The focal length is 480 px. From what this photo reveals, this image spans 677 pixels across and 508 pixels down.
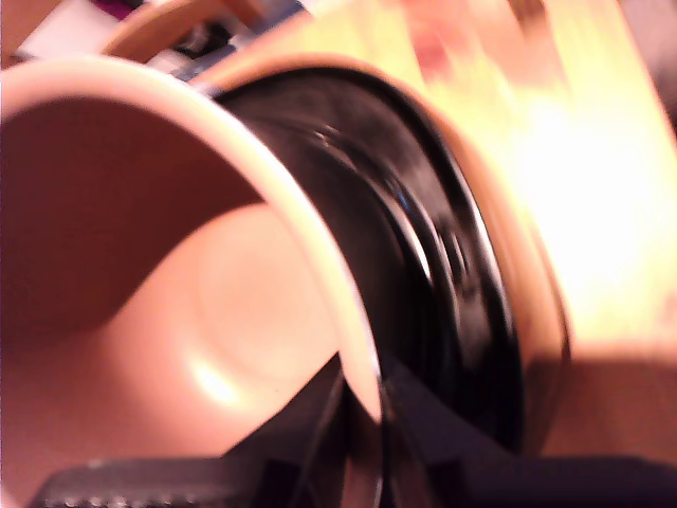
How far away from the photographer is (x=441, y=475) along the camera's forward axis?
2.64 inches

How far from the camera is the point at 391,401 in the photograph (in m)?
0.101

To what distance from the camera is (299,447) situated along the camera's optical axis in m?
0.083

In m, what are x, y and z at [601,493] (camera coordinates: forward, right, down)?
(0.052, 0.028, 0.026)

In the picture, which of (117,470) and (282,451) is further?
(282,451)

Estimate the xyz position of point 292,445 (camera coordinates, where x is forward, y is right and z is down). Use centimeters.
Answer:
(8.4, -0.9, 3.4)

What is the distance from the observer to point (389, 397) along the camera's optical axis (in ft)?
0.337

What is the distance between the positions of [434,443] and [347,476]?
41 millimetres

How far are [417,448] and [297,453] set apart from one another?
0.020 metres

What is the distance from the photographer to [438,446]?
0.081 meters

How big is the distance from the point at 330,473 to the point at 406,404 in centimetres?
2.1

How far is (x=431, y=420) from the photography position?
0.090m

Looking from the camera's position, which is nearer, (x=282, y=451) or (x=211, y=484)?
(x=211, y=484)

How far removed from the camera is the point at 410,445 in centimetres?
8.5

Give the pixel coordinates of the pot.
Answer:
[160,295]

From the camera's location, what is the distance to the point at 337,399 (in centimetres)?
10.3
